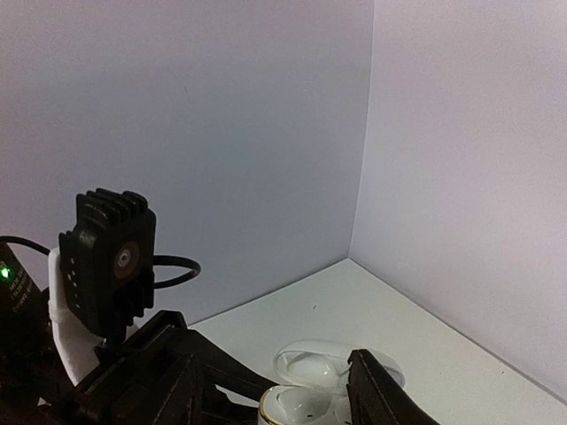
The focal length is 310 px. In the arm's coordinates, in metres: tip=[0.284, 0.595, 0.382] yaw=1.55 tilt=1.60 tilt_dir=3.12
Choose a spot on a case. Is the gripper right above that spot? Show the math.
Case: at (297, 409)
Where the gripper would land: (274, 394)
Error right in the image ≈ 0.007 m
Error up in the image ≈ -0.007 m
Image right, in the arm's axes = (cos(yaw), sin(yaw)) = (cos(1.55), sin(1.55)) = (0.021, 1.000)
Image up, in the arm's axes = (-sin(yaw), cos(yaw)) = (-1.000, 0.021)
Move = error right × image right + error up × image up = 0.007 × (0.021, 1.000) + (-0.007) × (-1.000, 0.021) = (0.007, 0.007) m
Goal = tip + move = (0.284, 0.595) + (0.007, 0.007) = (0.291, 0.602) m
Length of the move = √(0.007² + 0.007²) = 0.010 m
Lined up (within 0.02 m)? 0.010 < 0.02, so yes
